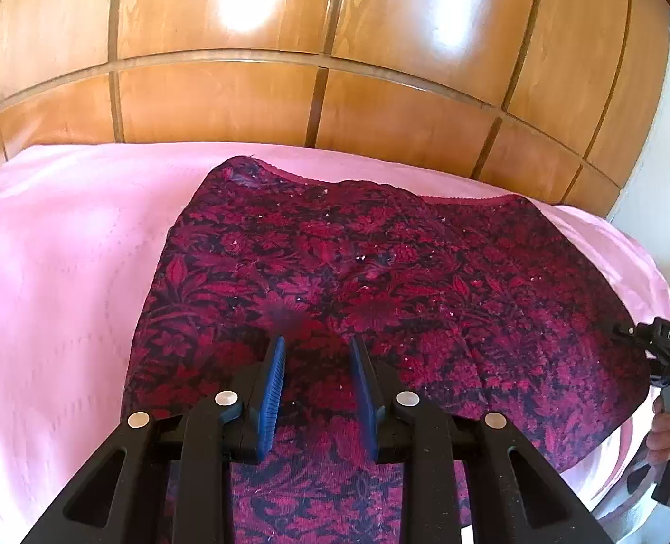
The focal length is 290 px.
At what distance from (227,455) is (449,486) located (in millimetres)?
52

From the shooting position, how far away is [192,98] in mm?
405

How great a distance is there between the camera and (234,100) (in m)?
0.42

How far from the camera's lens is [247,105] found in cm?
43.5

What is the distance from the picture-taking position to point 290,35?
355 mm

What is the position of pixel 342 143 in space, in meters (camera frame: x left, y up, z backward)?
(-0.017, 0.244, -0.520)

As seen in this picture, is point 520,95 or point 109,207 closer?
point 109,207

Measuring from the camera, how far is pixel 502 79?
0.42 meters

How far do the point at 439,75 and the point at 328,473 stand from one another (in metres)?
0.58

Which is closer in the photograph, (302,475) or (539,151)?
(302,475)

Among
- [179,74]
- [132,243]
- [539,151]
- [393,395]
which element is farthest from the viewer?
[539,151]

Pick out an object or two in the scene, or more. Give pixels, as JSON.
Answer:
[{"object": "pink bedsheet", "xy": [42, 287]}]

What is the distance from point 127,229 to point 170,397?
244 mm

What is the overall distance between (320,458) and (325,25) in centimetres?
53.2

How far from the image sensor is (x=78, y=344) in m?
0.17

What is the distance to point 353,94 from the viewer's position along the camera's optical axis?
451mm

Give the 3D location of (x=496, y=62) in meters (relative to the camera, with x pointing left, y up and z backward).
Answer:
(-0.325, 0.401, -0.395)

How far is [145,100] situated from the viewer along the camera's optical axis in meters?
0.38
